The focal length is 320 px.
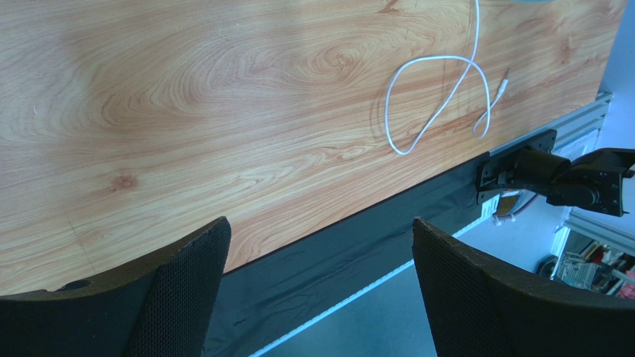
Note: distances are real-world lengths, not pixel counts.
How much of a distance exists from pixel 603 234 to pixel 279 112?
81.9cm

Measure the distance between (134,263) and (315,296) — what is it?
30.7 centimetres

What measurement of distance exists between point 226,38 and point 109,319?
20.8 cm

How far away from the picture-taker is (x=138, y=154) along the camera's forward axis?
225 mm

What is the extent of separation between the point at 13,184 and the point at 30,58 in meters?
0.08

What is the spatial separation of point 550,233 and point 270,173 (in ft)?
2.42

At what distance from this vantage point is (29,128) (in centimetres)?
18.8

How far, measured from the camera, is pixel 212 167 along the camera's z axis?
0.844ft

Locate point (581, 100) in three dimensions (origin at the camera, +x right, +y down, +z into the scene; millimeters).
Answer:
(461, -144, 566)

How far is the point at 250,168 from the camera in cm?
27.5

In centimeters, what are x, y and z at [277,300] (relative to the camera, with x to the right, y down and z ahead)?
(-4.8, 12.8, 34.6)

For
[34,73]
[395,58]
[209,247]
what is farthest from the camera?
[395,58]

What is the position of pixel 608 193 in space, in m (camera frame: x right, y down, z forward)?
(0.350, 0.014, 0.389)

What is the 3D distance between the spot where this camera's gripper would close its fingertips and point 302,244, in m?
0.20

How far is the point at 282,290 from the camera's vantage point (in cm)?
34.4

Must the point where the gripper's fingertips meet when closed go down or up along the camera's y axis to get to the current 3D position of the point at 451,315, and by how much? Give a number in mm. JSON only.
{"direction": "down", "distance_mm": 24}

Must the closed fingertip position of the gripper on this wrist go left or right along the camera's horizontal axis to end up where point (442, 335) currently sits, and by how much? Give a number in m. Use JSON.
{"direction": "right", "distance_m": 0.042}

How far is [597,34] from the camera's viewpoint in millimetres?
505

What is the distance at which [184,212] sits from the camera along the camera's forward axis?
25.9cm

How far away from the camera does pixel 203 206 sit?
26.5cm

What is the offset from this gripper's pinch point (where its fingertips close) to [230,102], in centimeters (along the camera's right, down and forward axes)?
(-6.9, -7.9, 9.6)

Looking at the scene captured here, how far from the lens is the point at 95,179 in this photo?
21.7 cm

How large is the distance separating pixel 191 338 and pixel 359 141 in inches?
10.04

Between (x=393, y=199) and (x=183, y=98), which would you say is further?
(x=393, y=199)

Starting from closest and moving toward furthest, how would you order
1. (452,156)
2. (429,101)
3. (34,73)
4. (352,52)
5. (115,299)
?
(115,299) < (34,73) < (352,52) < (429,101) < (452,156)

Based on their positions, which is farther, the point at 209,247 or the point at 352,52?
the point at 352,52

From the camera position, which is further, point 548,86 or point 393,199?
point 548,86
